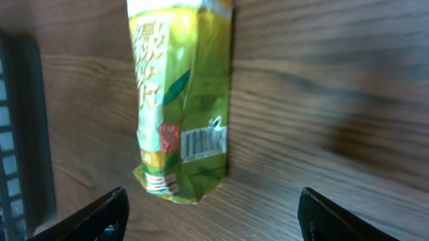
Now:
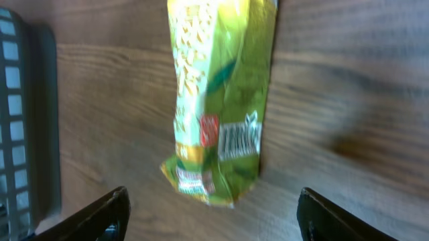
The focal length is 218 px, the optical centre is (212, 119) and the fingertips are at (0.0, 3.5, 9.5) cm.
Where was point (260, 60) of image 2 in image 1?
[216, 70]
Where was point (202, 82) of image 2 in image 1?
[159, 95]
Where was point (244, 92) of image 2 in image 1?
[204, 99]
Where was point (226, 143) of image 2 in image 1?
[190, 147]
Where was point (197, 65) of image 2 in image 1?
[153, 79]
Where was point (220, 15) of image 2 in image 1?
[172, 33]
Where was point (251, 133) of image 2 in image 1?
[216, 136]
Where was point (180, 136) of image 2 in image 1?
[143, 143]
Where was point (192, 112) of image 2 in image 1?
[151, 121]
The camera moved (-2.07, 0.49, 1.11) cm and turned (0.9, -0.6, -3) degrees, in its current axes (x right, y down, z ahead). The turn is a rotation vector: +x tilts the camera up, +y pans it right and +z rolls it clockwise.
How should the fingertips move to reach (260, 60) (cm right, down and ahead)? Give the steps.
Same point in image 1: (216, 70)
Lens distortion: small
With the camera's turn undone = (216, 70) rotated by (-0.9, 0.6, 3) degrees = (221, 74)
Shift in x = 221 - 260 = -39 px
Pixels from centre = 221 - 212 = 9 px
Depth = (focal length * move right - pixels from centre * move ahead) / shift = (218 * (-2.07) - 9 * 1.11) / (-39) = (-451.26 - 9.99) / (-39) = -461.25 / (-39) = 11.8 cm
Right of the camera = (x - centre x) * depth / focal length = (260 - 212) * 11.8 / 218 = 2.6 cm
Down from the camera = (y - centre y) * depth / focal length = (60 - 119) * 11.8 / 218 = -3.2 cm
Offset = (right, down, depth) - fingertips = (2.6, -3.2, 11.8) - (0.0, 3.5, 9.5) = (2.6, -6.7, 2.3) cm
Between the fingers? no
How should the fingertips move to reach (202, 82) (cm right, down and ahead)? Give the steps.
Same point in image 1: (159, 95)
Lens distortion: small
With the camera's turn undone = (159, 95) rotated by (-0.9, 0.6, 3) degrees = (163, 96)
Shift in x = 163 - 202 = -39 px
Pixels from centre = 163 - 212 = -49 px
Depth = (focal length * move right - pixels from centre * move ahead) / shift = (218 * (-2.07) - (-49) * 1.11) / (-39) = (-451.26 - (-54.39)) / (-39) = -396.87 / (-39) = 10.2 cm
Right of the camera = (x - centre x) * depth / focal length = (202 - 212) * 10.2 / 218 = -0.5 cm
Down from the camera = (y - centre y) * depth / focal length = (82 - 119) * 10.2 / 218 = -1.7 cm
Offset = (right, down, depth) - fingertips = (-0.5, -1.7, 10.2) - (0.0, 3.5, 9.5) = (-0.5, -5.2, 0.7) cm
Between the fingers? no
